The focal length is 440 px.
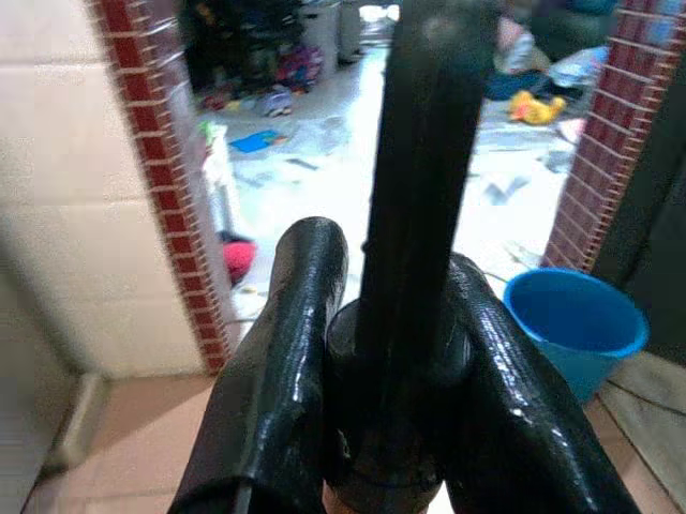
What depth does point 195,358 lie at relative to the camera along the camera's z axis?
101.1cm

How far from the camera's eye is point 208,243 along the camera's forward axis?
88.6 centimetres

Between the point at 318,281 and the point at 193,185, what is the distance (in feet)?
2.58

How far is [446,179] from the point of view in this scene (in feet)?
0.21

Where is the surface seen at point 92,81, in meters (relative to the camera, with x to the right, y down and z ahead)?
(-0.370, -0.254, 0.641)

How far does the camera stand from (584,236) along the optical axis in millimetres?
989

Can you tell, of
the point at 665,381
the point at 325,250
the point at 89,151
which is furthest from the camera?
the point at 665,381

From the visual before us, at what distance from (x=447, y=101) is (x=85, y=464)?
107.5cm

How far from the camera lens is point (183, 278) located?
34.09 inches

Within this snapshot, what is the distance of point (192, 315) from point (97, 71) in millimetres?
490

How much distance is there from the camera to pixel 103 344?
3.150 ft

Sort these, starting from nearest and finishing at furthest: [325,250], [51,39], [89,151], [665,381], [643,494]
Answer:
[325,250] < [51,39] < [89,151] < [643,494] < [665,381]

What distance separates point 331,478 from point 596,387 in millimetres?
959

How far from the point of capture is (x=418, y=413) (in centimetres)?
6.3

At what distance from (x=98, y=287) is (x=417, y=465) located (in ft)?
3.10

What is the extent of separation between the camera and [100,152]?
707 millimetres

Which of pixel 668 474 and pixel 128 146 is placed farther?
pixel 668 474

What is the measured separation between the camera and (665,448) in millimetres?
889

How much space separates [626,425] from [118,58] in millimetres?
1157

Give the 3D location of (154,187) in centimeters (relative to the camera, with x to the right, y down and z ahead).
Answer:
(-32.6, -11.5, 74.8)

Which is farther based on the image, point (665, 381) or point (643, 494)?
point (665, 381)

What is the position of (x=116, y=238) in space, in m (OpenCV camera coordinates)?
(-0.422, -0.032, 0.806)

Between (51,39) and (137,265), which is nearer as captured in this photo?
(51,39)
